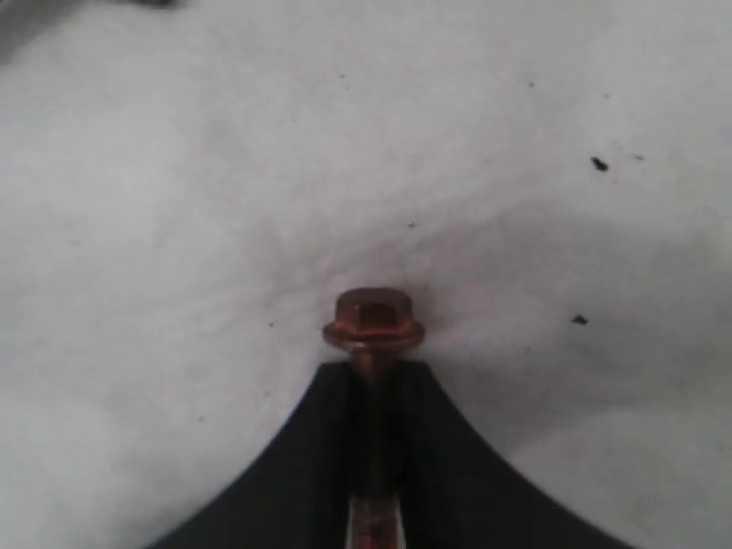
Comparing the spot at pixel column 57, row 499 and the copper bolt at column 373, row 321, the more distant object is the spot at pixel column 57, row 499.
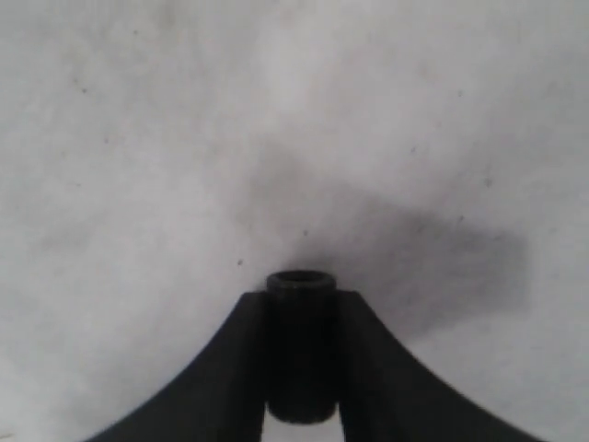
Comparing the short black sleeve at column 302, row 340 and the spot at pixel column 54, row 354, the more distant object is the spot at pixel column 54, row 354.
